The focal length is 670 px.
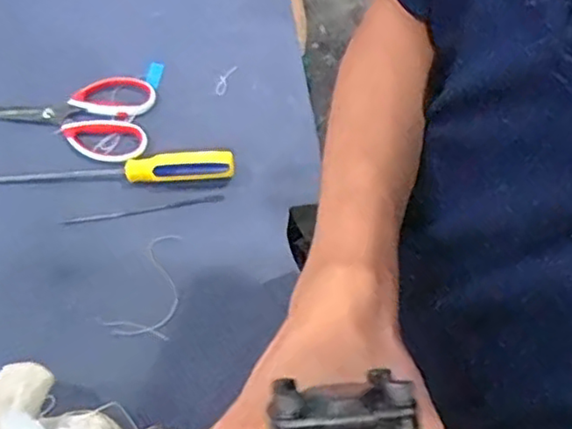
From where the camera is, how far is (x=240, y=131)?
2.401ft

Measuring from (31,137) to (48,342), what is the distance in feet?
0.782

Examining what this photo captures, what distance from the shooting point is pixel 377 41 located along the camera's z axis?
392 millimetres

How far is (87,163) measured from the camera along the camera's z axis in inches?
28.83

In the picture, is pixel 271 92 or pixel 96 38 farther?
pixel 96 38

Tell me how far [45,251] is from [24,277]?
33mm

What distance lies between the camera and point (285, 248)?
2.241 ft

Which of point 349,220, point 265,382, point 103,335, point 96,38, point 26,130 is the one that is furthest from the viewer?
point 96,38

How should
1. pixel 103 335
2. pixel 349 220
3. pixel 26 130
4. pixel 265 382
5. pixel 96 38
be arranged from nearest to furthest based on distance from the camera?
pixel 265 382, pixel 349 220, pixel 103 335, pixel 26 130, pixel 96 38

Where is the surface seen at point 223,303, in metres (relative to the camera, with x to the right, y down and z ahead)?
(-0.062, 0.089, 0.669)

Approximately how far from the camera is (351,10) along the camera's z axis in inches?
74.15

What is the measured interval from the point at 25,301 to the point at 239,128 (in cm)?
28.6

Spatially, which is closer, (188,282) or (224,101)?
(188,282)

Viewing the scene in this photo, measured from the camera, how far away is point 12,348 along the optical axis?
2.097 ft

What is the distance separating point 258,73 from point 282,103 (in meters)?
0.054

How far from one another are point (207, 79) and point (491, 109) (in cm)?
52.6

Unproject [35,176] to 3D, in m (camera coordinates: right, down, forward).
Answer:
(-0.273, -0.042, 0.725)

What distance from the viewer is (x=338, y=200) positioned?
1.062 feet

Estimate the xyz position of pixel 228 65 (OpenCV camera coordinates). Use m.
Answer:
(-0.068, -0.174, 0.778)

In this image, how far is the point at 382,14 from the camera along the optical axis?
0.398 metres

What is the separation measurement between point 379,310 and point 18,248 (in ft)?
1.713

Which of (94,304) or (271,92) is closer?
(94,304)

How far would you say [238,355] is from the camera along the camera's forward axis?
0.662 meters
